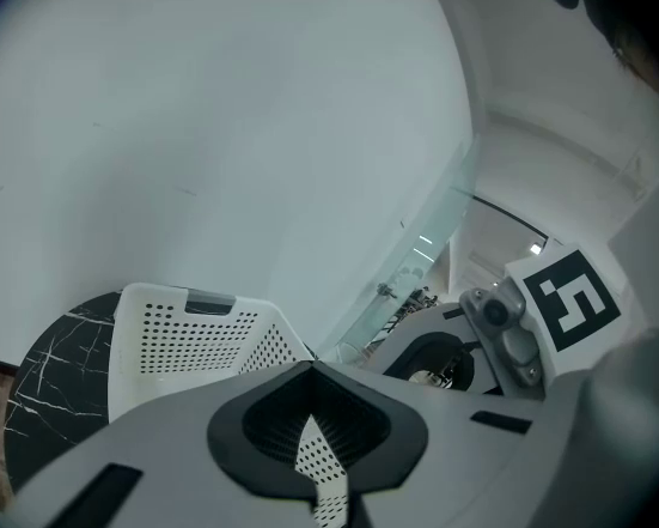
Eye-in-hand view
> Which is nearer to the camera, would you say: the point at column 209, row 224 or the point at column 390, row 213? Reply in plain English.
The point at column 209, row 224, it seems.
> Range to the point at column 368, row 323? Reply in plain English.
Maybe 128 centimeters.
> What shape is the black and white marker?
The marker is square.
> How do the basket located at column 189, row 335 and the point at column 218, row 141 compare, which is closer to the camera? Reply in plain English.
Looks like the basket located at column 189, row 335.
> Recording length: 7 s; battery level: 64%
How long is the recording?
The recording is 7 s long.
> Is the point at column 351, row 394 more than 10 centimeters from where the picture was taken? Return a boolean.
false
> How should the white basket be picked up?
Grip it by the rim or handle
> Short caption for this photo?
Gripper camera view beside a white wall
